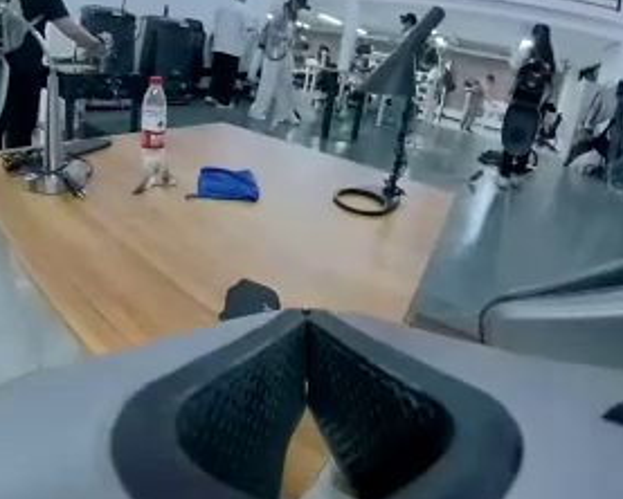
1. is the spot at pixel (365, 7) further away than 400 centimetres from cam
Yes
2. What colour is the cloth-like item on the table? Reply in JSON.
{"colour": "blue"}
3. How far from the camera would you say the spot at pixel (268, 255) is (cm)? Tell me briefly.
60.0 centimetres.
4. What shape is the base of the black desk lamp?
The lamp's base is a round ring.
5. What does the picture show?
A gripper faces a wooden table holding a bottle, lamps and a few small items, with people standing in a large room behind it.
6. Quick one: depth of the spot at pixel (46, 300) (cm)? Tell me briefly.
Depth: 40.0 centimetres.
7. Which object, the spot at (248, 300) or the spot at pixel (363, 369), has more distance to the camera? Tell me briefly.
Looks like the spot at (248, 300).
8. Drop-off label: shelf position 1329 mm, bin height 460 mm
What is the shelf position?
The shelf position is 1329 mm.
